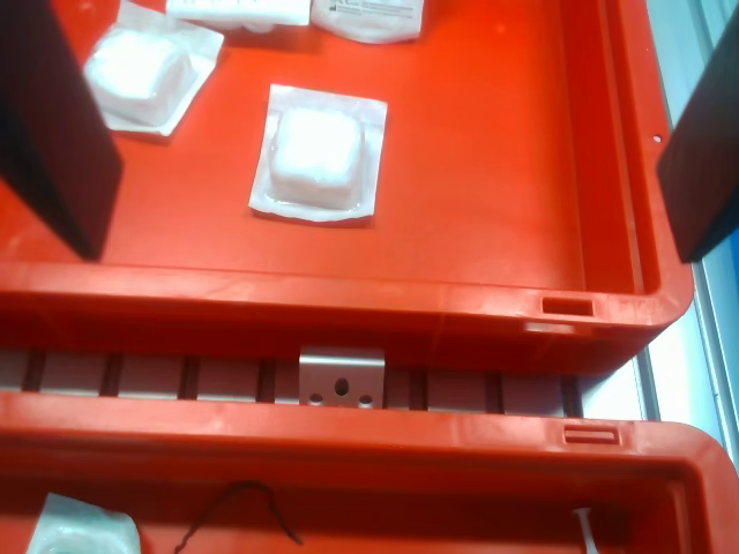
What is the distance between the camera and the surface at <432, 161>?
0.428 m
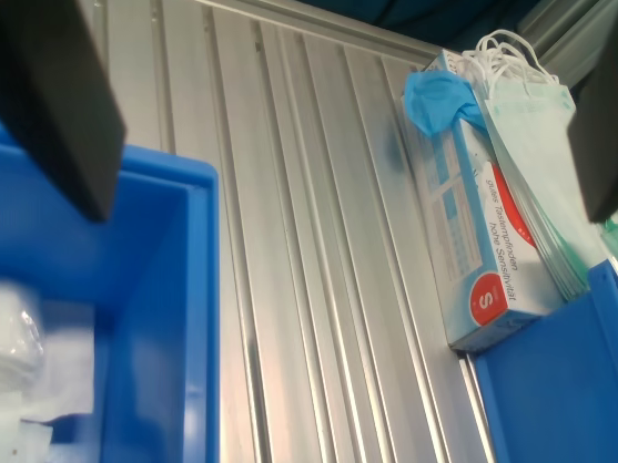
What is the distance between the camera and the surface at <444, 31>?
0.697 m
